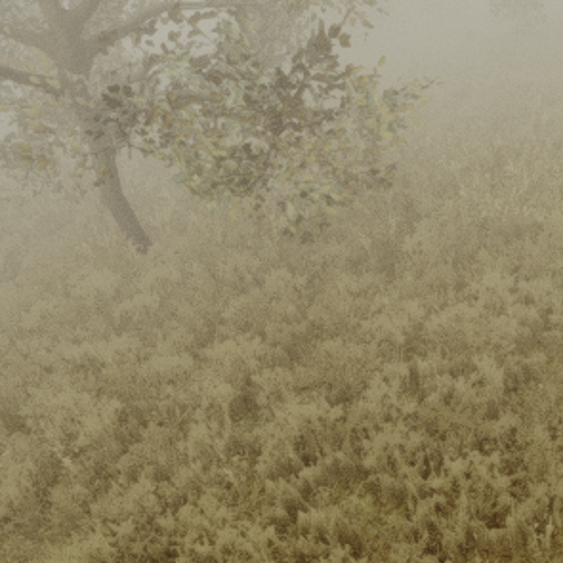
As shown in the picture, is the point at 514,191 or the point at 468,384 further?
the point at 514,191

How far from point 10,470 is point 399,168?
8.01 metres

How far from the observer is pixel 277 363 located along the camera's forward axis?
7.08 m

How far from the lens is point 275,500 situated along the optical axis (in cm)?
482

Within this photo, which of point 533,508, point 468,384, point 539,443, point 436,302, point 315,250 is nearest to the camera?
point 533,508

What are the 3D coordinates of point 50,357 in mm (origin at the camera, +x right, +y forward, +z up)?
(-2816, 8319, -1021)

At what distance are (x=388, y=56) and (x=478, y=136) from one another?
46.8ft

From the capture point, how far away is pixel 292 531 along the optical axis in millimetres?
4546

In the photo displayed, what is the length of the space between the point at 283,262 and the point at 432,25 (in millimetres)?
24486

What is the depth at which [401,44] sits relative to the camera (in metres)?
26.7

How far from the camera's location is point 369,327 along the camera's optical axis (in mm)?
6430

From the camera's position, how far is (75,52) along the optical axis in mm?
10223

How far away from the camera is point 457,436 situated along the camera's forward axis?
4.80 meters

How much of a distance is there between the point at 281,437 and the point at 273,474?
336 mm

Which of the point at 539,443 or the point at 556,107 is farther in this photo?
the point at 556,107

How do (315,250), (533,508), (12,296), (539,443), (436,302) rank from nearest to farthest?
(533,508)
(539,443)
(436,302)
(315,250)
(12,296)

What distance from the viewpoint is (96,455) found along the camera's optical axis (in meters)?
6.34

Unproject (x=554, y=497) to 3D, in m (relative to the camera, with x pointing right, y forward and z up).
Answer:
(1.93, 3.92, -1.53)

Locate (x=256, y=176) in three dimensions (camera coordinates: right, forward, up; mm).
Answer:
(-233, 8062, 1275)

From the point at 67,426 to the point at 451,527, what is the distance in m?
4.19

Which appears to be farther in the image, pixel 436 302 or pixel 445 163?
pixel 445 163

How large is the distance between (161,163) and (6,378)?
9.65 metres

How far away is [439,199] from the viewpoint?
27.8 ft
